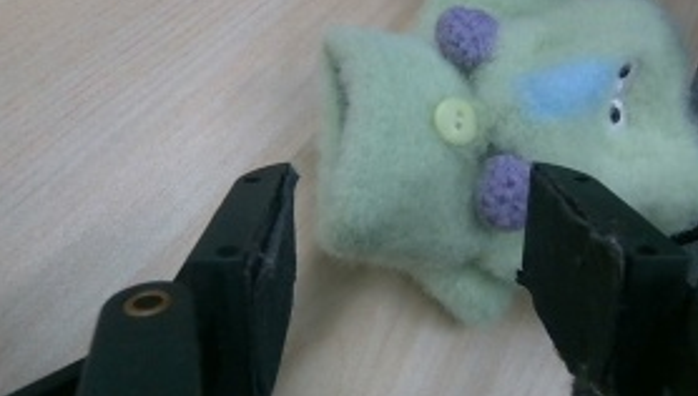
Pick the farther one: point [297, 23] or point [596, 18].
=> point [297, 23]
Pick the farther one: point [606, 114] or point [124, 61].
=> point [124, 61]
Is point [166, 169] less than 99 mm from the camera? Answer yes or no.
=> no
What's the distance to point [74, 226] from the camera position, in mm? A rough figure will do. Digits only.
=> 131
How far away from the viewer does point [425, 86] sit, in mm? A rough figure will do. Digits only.
=> 126
